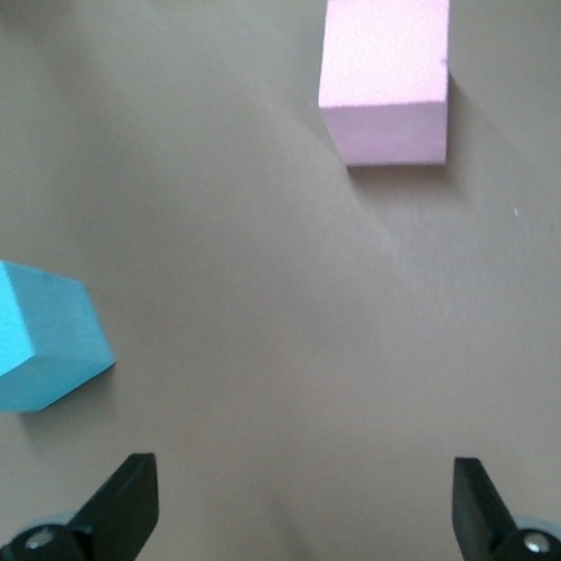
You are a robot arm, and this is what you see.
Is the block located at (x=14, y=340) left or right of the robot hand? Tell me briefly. Confirmed: left.
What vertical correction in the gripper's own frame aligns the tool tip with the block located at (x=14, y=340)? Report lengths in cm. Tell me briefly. Move the gripper 2.1 centimetres up.
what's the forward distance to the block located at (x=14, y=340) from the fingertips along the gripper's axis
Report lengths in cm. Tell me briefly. 9.3 centimetres along the approach axis.
